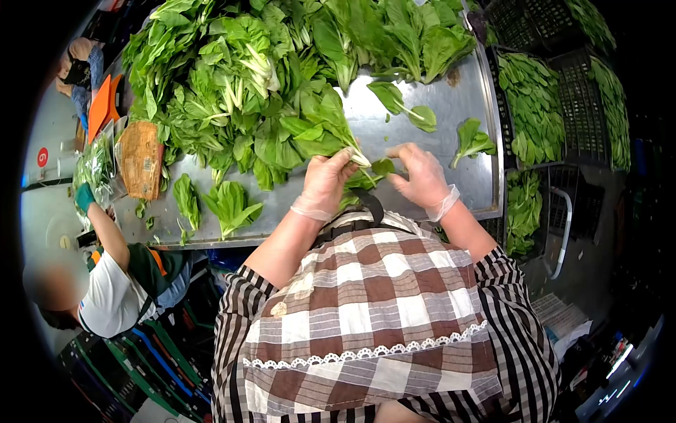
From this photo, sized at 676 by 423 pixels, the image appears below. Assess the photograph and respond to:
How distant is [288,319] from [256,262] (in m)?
0.149

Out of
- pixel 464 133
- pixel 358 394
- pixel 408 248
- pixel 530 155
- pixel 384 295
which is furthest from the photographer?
pixel 530 155

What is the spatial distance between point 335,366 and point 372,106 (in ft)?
1.632

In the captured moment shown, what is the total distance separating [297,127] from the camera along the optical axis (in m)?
0.343

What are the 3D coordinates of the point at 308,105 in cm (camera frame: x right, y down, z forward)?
(-6.8, -17.8, 31.6)

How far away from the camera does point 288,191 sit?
525 mm

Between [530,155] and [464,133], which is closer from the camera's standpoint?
[464,133]

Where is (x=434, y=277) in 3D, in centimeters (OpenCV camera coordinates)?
(8.8, 6.5, 20.5)

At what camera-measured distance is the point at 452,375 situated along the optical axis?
131 mm

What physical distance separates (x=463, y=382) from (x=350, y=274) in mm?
165

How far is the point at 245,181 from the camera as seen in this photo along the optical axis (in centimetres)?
51.7

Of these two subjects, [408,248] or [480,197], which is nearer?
[408,248]

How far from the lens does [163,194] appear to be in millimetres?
535

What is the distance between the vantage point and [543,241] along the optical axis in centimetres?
67.9

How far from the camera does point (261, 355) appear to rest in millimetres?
161

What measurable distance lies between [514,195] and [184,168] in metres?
1.237

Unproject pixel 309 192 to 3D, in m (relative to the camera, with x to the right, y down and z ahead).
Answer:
(-0.066, -0.036, 0.346)

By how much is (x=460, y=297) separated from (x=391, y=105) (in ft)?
1.403

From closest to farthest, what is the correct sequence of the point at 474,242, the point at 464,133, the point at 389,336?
the point at 389,336 < the point at 474,242 < the point at 464,133

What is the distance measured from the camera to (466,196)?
1.631 feet

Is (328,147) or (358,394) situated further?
(328,147)

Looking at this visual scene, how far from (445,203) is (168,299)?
0.959m

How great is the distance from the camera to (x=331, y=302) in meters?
0.201
